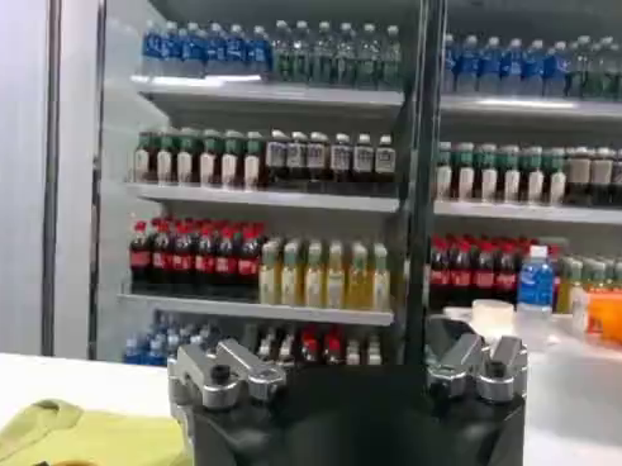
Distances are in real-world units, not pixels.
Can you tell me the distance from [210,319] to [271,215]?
0.457 meters

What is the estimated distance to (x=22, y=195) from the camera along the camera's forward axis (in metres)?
2.072

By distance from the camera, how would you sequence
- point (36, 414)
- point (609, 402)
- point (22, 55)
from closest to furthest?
point (36, 414) → point (609, 402) → point (22, 55)

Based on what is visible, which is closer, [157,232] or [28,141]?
[157,232]

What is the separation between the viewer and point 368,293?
52.41 inches

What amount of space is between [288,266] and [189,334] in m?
0.428

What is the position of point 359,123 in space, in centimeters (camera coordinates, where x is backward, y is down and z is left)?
(-158.6, -41.3, -18.3)

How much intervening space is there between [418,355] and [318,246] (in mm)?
462

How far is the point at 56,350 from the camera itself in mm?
2078

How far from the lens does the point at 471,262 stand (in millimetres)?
1319

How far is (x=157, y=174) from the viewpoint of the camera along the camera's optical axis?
1.422 meters

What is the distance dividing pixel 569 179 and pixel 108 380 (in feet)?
4.529

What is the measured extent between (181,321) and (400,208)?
3.000 feet

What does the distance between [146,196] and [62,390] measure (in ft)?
3.146

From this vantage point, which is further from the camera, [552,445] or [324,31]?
[324,31]

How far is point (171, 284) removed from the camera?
141.7cm

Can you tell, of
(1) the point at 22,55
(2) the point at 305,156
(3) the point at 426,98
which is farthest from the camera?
(1) the point at 22,55

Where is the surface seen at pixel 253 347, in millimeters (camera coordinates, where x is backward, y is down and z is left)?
(-1400, 381, 188)

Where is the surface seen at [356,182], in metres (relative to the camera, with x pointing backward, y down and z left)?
(-1.395, -0.166, -0.153)

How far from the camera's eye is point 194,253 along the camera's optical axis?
1397mm

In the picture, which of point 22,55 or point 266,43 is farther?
point 22,55

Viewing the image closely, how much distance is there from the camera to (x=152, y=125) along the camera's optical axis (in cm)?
158.0

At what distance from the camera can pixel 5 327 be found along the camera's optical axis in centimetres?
209.0
